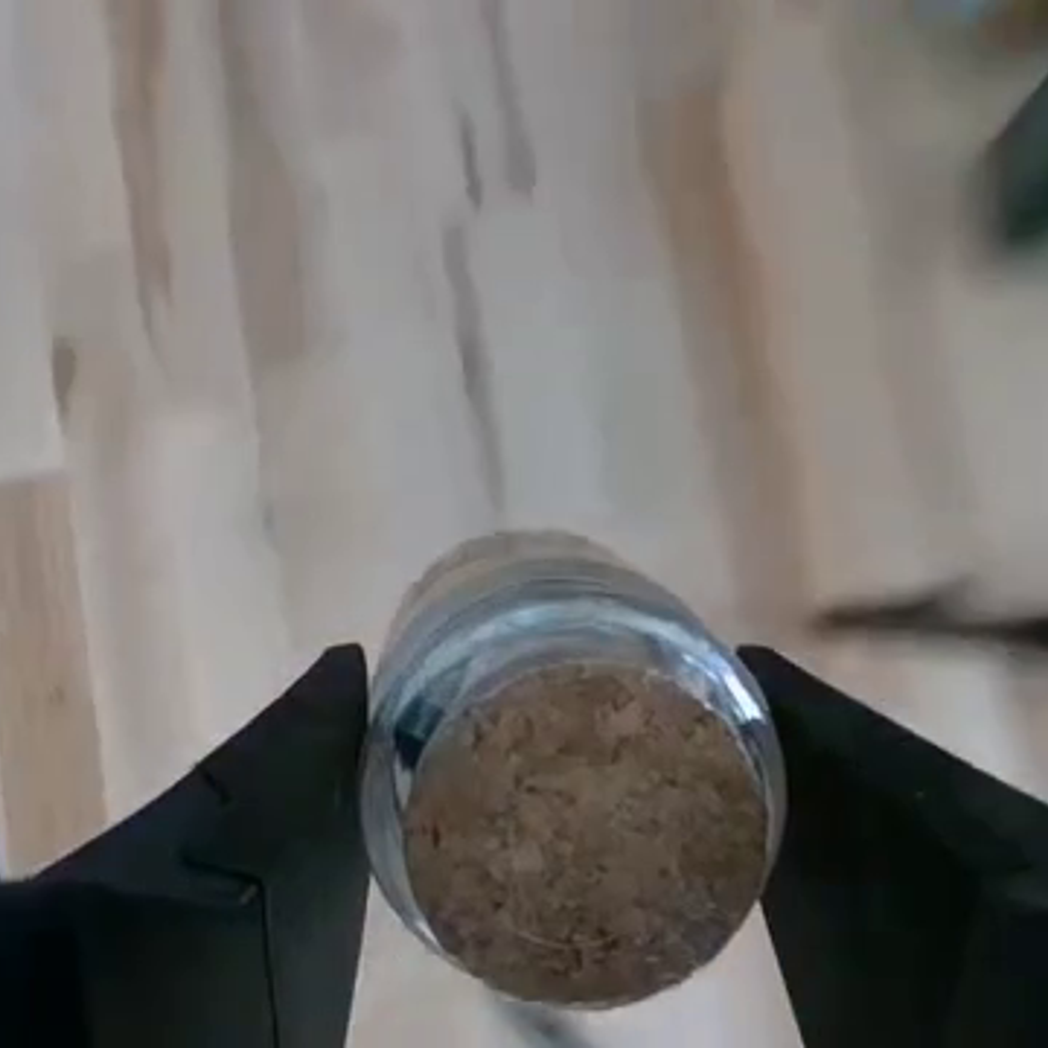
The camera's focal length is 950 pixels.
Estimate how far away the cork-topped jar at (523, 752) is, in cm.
8.7
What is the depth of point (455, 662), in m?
0.087
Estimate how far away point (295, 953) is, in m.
0.068
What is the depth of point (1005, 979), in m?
0.057
